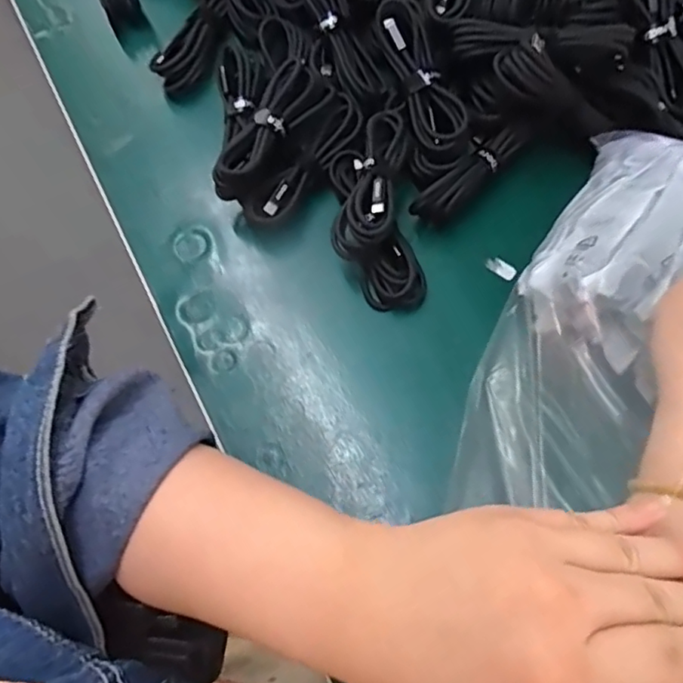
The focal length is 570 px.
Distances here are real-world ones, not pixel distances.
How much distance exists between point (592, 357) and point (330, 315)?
168 mm

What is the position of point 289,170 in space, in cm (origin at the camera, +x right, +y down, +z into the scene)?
(-3.3, -11.3, 39.6)

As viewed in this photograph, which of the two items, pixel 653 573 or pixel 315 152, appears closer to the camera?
pixel 653 573

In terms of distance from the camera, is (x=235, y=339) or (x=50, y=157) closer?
(x=235, y=339)

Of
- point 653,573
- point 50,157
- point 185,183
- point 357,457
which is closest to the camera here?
point 653,573

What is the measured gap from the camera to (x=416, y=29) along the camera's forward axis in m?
0.39

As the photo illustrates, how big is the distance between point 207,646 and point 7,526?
9.4 cm

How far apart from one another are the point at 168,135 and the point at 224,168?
99 mm

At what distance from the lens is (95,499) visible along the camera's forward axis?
0.22 m

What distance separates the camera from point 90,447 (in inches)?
8.93

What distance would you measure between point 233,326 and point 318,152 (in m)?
0.13

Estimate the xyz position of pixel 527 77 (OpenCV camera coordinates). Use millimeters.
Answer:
(119, -165, 364)

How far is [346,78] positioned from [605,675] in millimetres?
394

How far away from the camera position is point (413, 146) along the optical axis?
39.8 cm

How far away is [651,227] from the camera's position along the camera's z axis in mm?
302

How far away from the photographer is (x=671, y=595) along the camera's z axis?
173 millimetres

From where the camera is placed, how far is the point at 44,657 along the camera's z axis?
0.20 m

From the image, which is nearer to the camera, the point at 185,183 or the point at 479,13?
the point at 479,13

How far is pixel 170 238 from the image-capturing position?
1.349ft

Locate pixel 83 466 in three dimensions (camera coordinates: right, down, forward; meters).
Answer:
(-0.096, 0.048, 0.221)

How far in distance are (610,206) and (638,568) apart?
0.22m

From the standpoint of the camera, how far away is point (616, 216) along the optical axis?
1.045 feet

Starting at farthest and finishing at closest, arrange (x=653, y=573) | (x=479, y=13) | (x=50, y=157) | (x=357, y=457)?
(x=50, y=157), (x=479, y=13), (x=357, y=457), (x=653, y=573)
